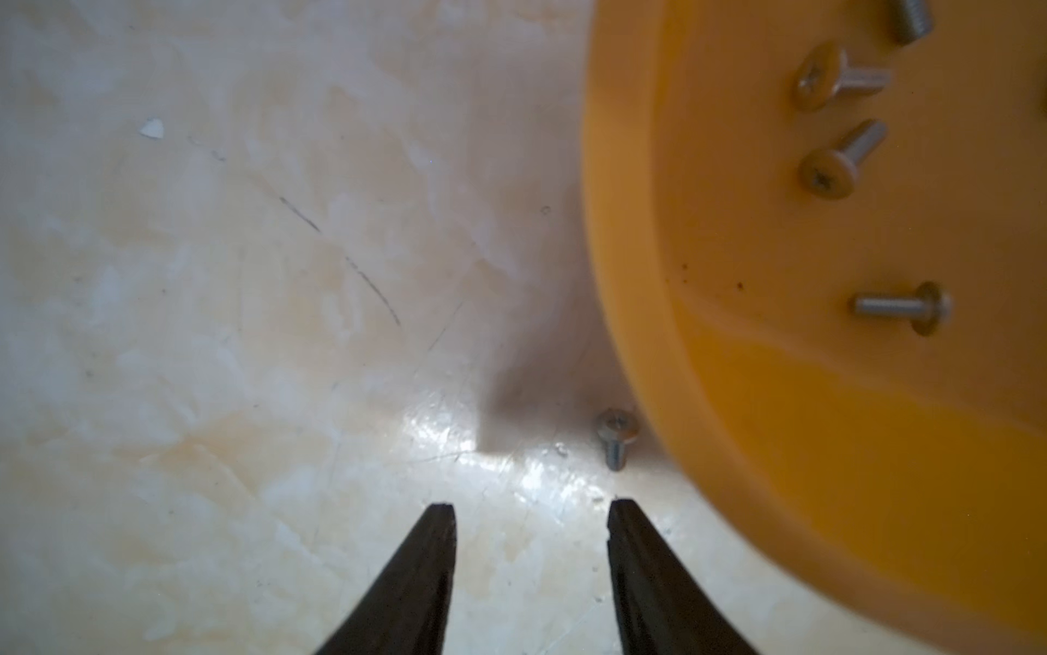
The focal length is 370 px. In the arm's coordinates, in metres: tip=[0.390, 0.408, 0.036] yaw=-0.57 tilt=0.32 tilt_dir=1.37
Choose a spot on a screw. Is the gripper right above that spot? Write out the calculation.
Screw: pixel (826, 167)
Going straight down, the gripper lands at: (535, 482)
Error right in the picture ≈ 0.065 m
Error up in the picture ≈ 0.084 m
Picture right, in the arm's axes = (cos(yaw), sin(yaw)) = (cos(-0.57), sin(-0.57)) = (0.842, -0.540)
Picture up, in the arm's axes = (-sin(yaw), cos(yaw)) = (0.540, 0.842)
Move = error right × picture right + error up × picture up = 0.065 × (0.842, -0.540) + 0.084 × (0.540, 0.842) = (0.100, 0.036) m
Target = tip + move = (0.390, 0.408) + (0.100, 0.036) = (0.490, 0.444) m
Distance to move = √(0.100² + 0.036²) = 0.106 m
Lined up (within 0.02 m)? 0.106 ≥ 0.02, so no
